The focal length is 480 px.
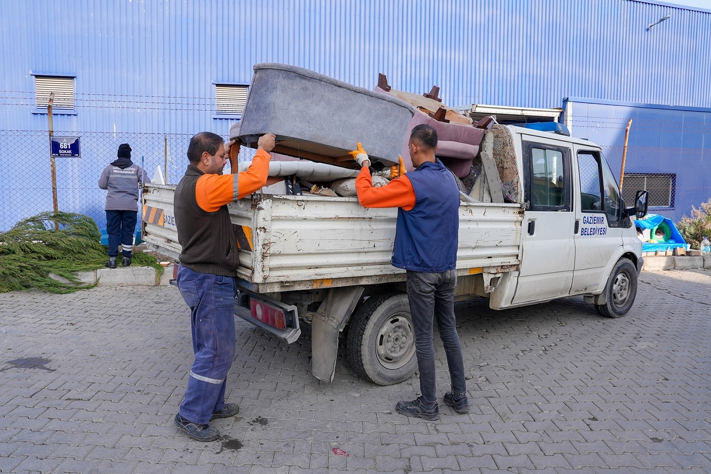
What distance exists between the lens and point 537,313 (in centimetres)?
639

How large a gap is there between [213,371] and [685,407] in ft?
11.9

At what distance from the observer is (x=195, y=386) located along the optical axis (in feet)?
10.1

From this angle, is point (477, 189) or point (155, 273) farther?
point (155, 273)

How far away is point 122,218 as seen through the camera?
24.4ft

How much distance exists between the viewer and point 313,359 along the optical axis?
379cm

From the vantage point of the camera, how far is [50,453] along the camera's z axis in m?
2.84

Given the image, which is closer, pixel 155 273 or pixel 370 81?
pixel 155 273

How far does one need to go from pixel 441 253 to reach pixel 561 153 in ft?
8.55

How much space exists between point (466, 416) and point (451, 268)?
112 cm

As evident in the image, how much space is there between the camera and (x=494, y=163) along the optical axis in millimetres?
4805

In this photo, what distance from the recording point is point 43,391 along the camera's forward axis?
3666mm

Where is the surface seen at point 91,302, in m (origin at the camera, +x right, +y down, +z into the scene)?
(-3.43, 0.85, 6.20)

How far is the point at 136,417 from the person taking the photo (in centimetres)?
331

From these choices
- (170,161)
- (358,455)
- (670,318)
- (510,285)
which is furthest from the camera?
(170,161)

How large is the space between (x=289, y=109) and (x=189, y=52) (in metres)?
9.52

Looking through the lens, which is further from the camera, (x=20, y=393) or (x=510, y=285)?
(x=510, y=285)

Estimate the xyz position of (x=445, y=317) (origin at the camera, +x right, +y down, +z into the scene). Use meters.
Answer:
(0.67, 0.60, 3.56)

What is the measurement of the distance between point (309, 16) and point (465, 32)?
4245mm

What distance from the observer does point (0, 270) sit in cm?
641

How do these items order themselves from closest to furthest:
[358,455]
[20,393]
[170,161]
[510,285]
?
1. [358,455]
2. [20,393]
3. [510,285]
4. [170,161]

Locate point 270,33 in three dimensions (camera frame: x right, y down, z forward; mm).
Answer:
(-2073, -4958, 11648)

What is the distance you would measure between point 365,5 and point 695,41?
1073 cm
